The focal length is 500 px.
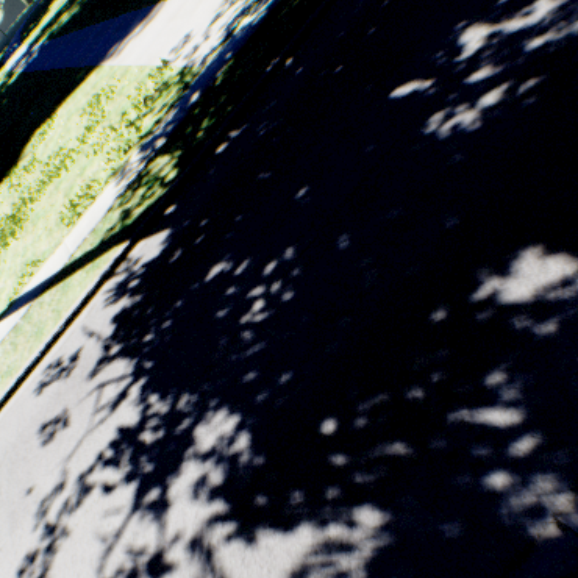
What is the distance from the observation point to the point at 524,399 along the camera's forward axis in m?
3.51

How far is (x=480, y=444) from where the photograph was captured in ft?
11.5

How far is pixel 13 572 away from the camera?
20.1ft

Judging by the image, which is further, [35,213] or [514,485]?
[35,213]

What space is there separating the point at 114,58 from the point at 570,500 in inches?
870

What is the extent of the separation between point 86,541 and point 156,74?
43.4 ft

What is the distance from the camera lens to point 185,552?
458 centimetres

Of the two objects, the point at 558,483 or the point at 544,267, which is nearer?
the point at 558,483

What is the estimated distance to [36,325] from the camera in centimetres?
1027

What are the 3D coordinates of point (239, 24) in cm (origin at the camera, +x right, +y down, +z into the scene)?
(-110, -588, 1272)

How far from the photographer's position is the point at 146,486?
5.51 m

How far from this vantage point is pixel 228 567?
4.17 m

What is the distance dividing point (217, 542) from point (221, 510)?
312 millimetres

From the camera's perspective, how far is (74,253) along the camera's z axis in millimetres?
11250

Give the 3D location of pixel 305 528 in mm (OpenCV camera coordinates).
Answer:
(136, 2043, 3942)

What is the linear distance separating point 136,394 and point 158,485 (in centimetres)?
165

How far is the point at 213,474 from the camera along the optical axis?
4971mm

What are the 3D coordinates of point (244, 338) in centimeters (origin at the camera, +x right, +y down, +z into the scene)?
(-53, 64, 597)

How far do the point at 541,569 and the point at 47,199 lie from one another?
639 inches

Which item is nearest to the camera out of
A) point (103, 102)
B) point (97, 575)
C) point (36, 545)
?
point (97, 575)

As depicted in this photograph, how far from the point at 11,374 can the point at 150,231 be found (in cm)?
387

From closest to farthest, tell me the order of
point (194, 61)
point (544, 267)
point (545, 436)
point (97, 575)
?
point (545, 436) < point (544, 267) < point (97, 575) < point (194, 61)

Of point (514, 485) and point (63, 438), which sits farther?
point (63, 438)
